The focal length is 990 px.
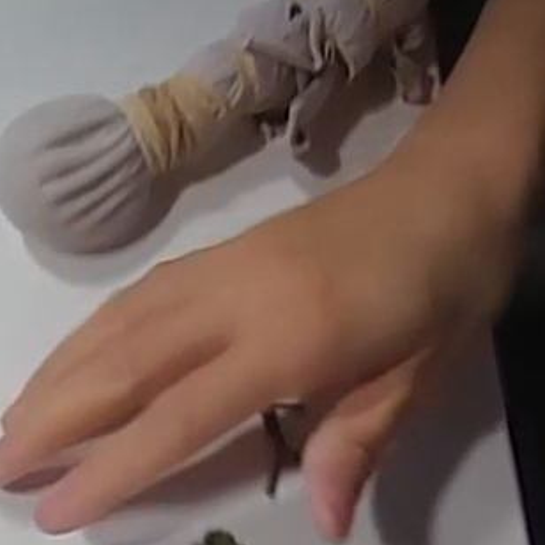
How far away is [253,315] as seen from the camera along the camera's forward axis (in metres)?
0.26

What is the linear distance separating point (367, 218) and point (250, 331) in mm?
47

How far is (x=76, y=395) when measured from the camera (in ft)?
0.85

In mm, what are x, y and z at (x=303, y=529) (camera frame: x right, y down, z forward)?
(8, 71, 282)

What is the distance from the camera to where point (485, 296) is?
0.27m

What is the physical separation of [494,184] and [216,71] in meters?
0.10

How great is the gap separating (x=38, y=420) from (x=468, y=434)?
12.4cm

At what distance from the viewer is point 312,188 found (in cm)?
33.8

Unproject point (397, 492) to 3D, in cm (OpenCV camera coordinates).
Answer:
(3.4, 6.1, 28.8)

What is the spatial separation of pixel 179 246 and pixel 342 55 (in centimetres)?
8.3

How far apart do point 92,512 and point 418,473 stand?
0.314 feet

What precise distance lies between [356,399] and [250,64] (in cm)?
11.3

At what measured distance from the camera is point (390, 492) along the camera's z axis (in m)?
0.29

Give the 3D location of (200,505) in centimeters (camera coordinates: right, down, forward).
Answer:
(-2.0, 6.5, 28.1)

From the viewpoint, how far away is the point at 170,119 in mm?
307

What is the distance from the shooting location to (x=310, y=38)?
0.32 meters

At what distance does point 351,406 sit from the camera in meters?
0.26

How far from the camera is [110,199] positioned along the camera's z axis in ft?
0.99
